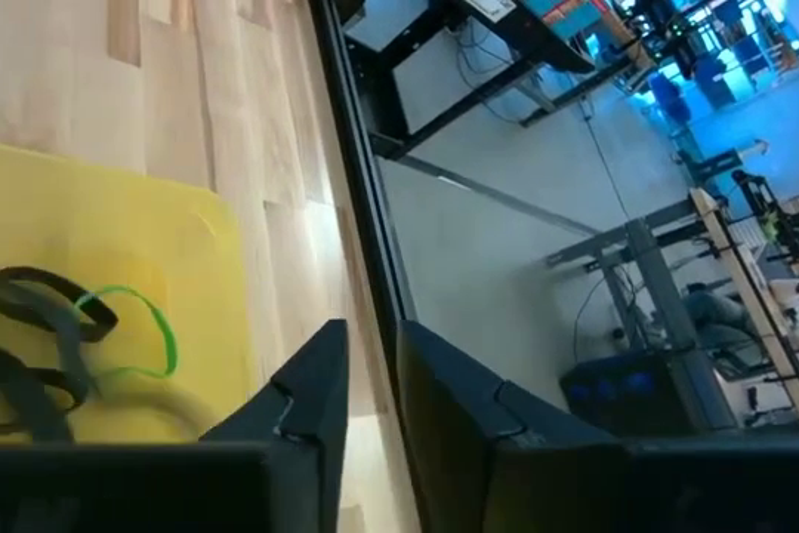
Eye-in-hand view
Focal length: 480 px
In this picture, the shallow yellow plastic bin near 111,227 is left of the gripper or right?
left
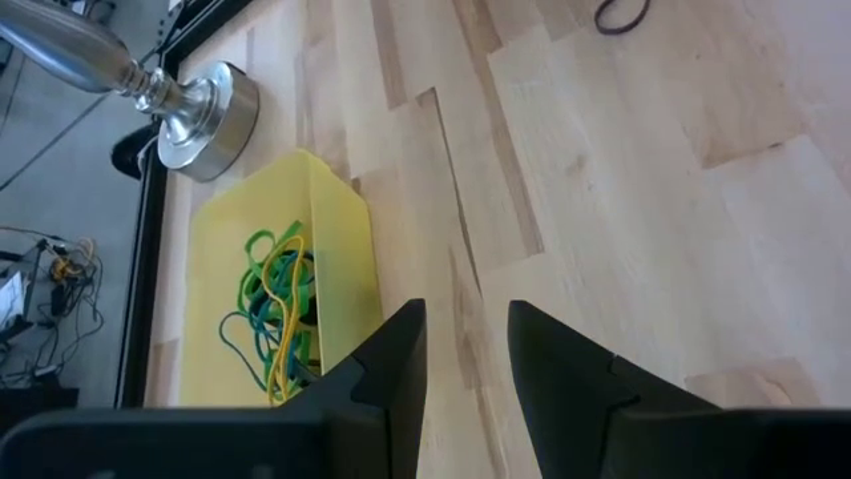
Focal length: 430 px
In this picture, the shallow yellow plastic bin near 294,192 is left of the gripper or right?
left
